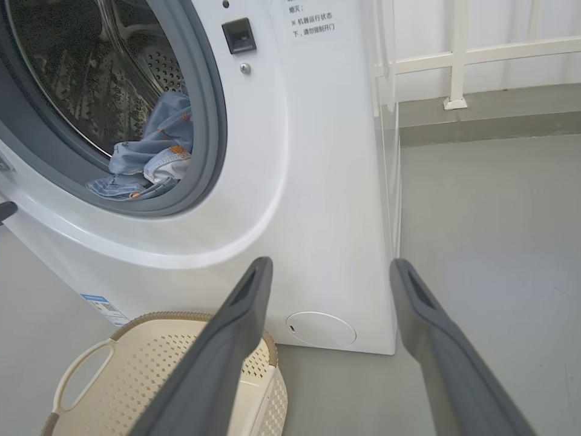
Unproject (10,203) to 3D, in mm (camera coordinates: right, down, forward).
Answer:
(-385, -20, 432)

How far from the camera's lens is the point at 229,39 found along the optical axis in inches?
8.86

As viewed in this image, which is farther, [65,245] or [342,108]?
[65,245]

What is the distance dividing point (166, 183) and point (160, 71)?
379 millimetres

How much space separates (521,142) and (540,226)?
14.31 inches

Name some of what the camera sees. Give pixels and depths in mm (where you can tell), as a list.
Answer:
- white railing (454,60): 790 mm
- grey ring (210,133)

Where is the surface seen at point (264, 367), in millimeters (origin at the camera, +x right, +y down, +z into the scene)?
(-38, 222, 445)

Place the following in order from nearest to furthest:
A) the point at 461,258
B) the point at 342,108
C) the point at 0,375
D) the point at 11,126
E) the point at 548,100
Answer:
1. the point at 342,108
2. the point at 11,126
3. the point at 461,258
4. the point at 0,375
5. the point at 548,100

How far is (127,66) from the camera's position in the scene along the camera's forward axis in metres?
0.602

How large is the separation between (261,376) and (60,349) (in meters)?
0.485

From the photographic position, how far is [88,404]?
42.7 cm

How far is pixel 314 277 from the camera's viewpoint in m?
0.351

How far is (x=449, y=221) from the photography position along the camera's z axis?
0.621 meters

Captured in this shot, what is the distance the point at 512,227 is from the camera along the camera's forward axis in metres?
0.559

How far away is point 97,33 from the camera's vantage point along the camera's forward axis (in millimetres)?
544

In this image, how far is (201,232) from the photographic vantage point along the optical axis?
38.7 cm

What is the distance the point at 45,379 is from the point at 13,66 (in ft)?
1.892

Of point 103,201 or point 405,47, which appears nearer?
point 103,201
